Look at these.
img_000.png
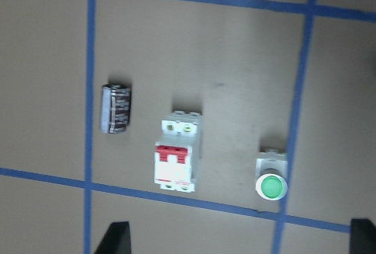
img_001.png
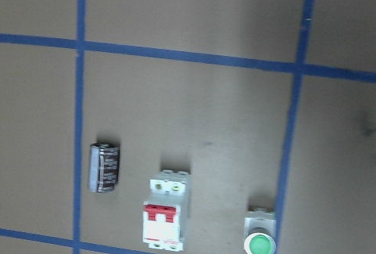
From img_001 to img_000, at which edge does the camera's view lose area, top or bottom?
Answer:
top
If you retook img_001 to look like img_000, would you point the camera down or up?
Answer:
down
